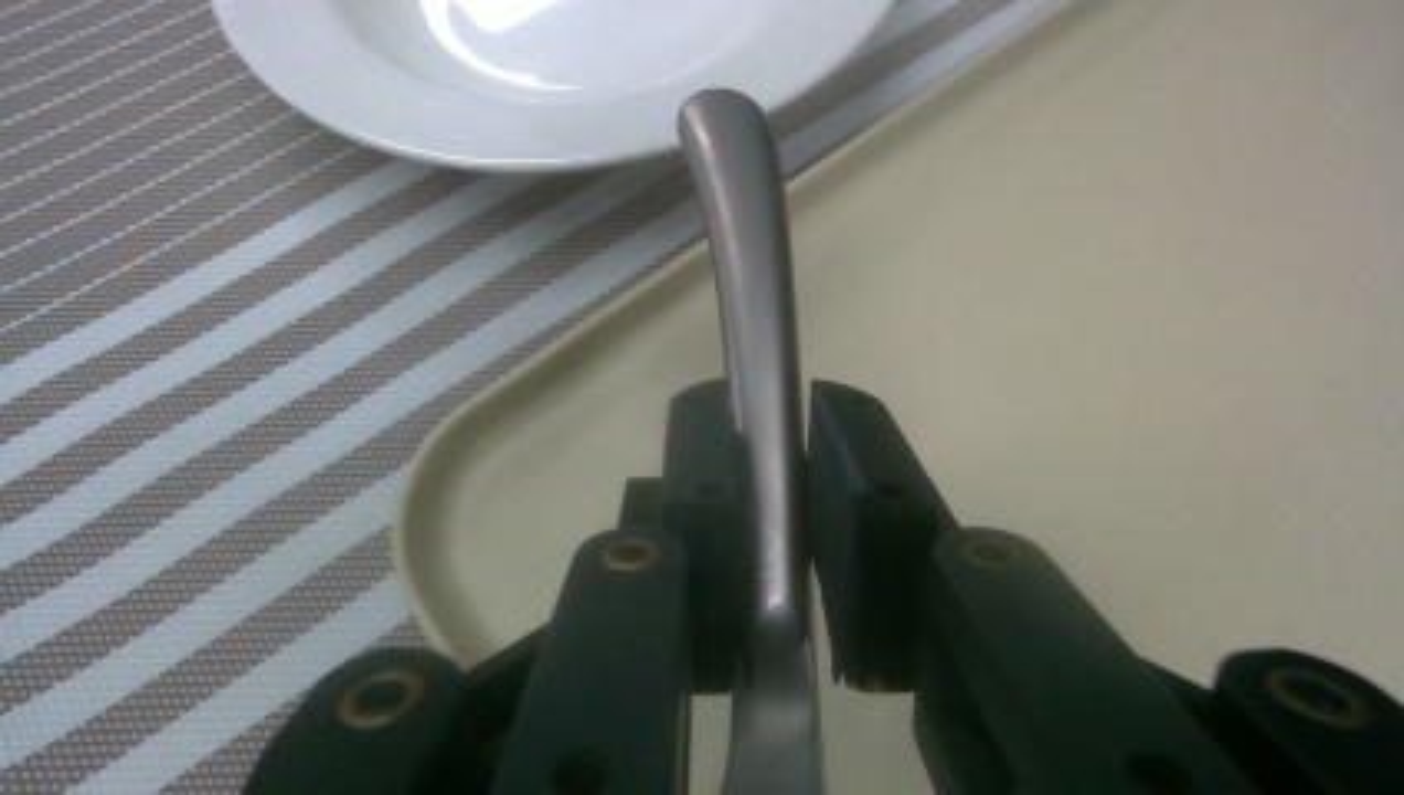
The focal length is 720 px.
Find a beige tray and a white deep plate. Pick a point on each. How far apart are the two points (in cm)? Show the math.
Beige tray: pixel (1114, 319), depth ≈ 19.1 cm
White deep plate: pixel (581, 110), depth ≈ 19.0 cm
Gap in the image plane ≈ 15.3 cm
Depth gap = 19.1 − 19.0 = 0.1 cm
Distance = √(gap in the image plane² + depth gap²) = √(15.3² + 0.1²) = 15.3 cm
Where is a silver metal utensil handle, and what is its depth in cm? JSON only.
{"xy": [766, 362], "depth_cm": 9.5}
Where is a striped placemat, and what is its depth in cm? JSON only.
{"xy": [276, 289], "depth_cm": 20.1}
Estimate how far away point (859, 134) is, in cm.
21.9
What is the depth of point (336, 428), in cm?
18.4
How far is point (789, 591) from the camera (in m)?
0.088
